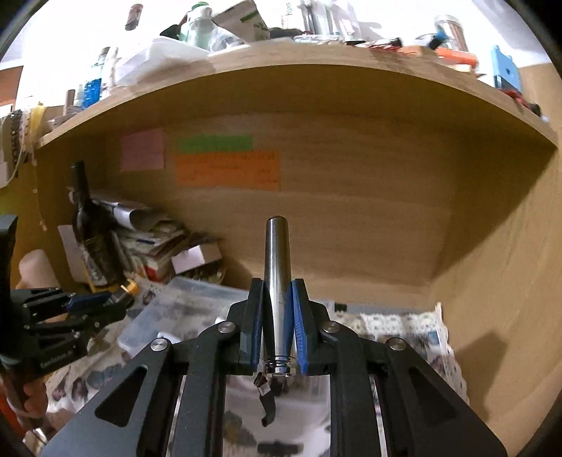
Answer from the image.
From the camera's view, which of the two is not the leftmost: the metal cylinder seen at 278,316 or the dark bottle seen at 90,224? -> The metal cylinder.
If the dark bottle seen at 90,224 and the metal cylinder seen at 278,316 swapped places, would the dark bottle seen at 90,224 end up farther from the camera than it is now? -> No.
If the dark bottle seen at 90,224 were pushed to the left in the image, would it end up nearer the photo's centre? -> No.
Which of the metal cylinder seen at 278,316 or the dark bottle seen at 90,224 survives longer if the picture is cropped downward from its top? -> The metal cylinder.
